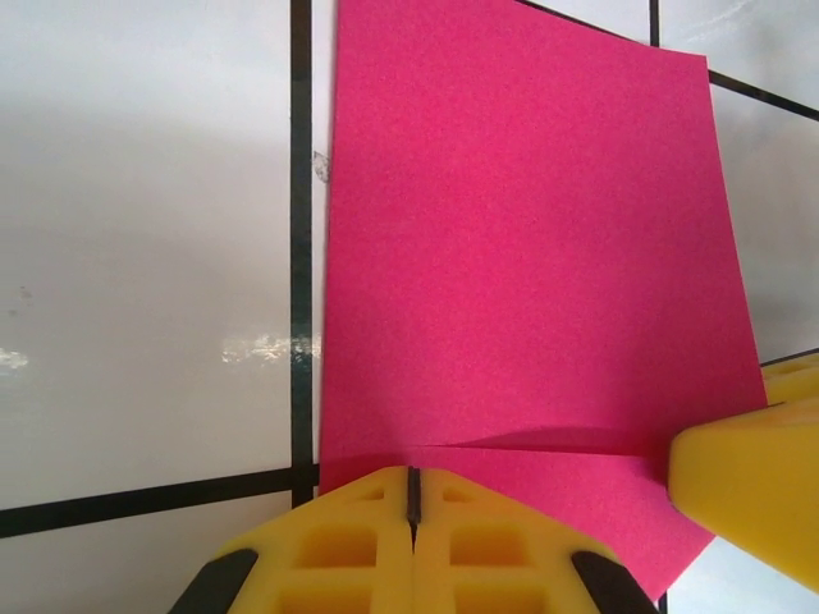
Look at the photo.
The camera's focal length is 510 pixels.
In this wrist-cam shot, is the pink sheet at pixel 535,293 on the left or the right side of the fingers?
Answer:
Right.
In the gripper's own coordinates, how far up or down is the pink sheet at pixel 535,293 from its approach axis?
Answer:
Up by 2.5 centimeters.
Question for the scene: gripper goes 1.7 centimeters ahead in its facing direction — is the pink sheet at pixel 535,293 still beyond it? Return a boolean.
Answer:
True
